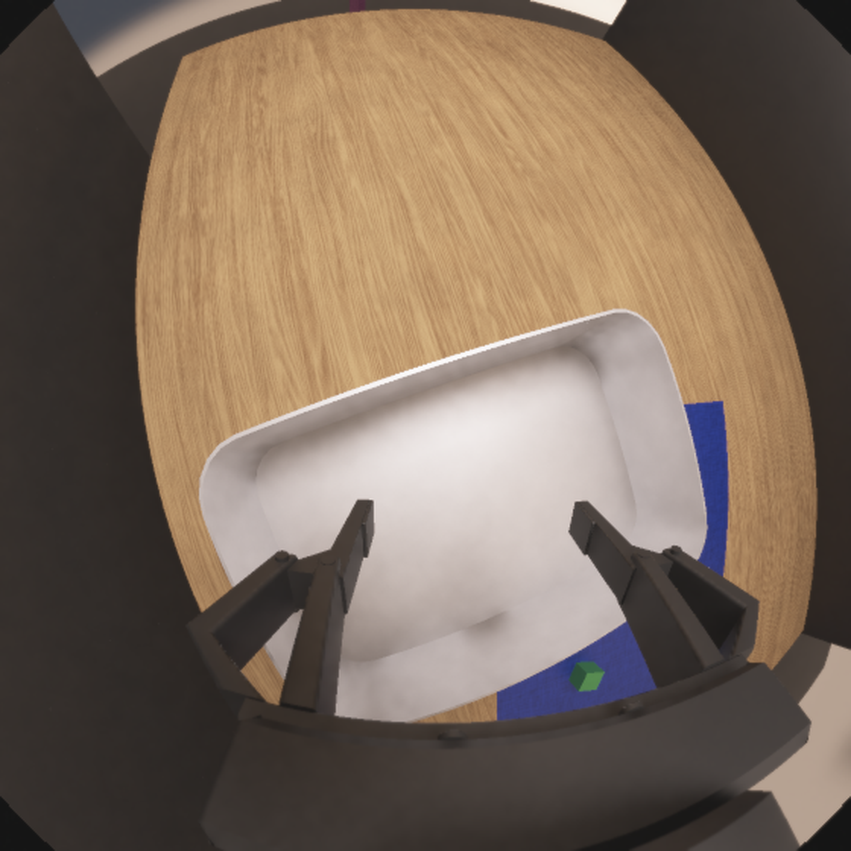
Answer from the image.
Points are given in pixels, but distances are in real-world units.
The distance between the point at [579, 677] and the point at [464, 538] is 203 mm.
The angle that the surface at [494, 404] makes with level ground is 0 degrees.
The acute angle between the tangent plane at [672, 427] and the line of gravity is 0 degrees.
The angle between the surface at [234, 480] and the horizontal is 90 degrees.
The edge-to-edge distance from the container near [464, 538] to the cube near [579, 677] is 103 mm.
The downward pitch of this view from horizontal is 82 degrees.
